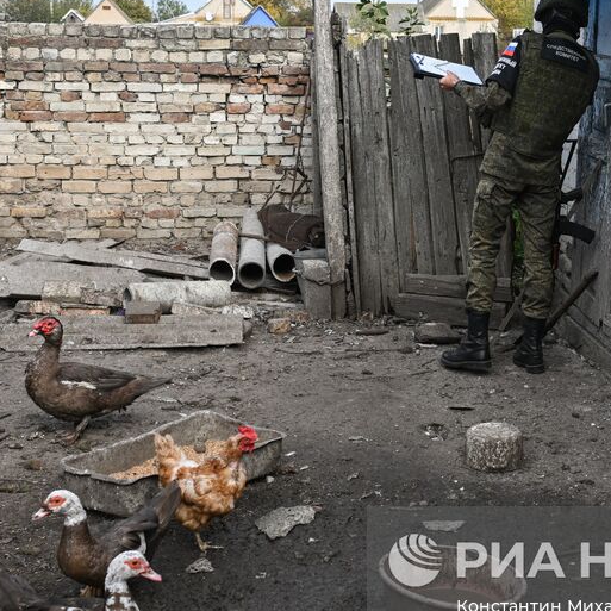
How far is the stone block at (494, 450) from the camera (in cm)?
526.6
